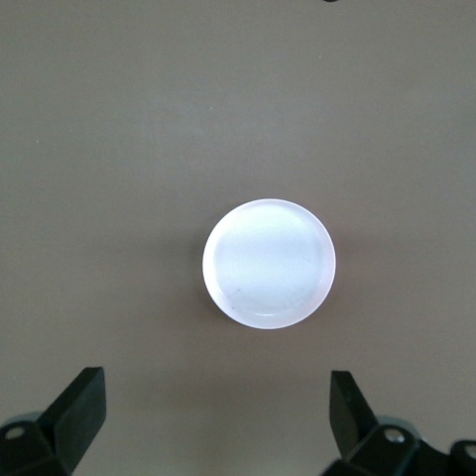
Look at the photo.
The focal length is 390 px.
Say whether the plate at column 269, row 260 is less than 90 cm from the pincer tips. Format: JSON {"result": true}
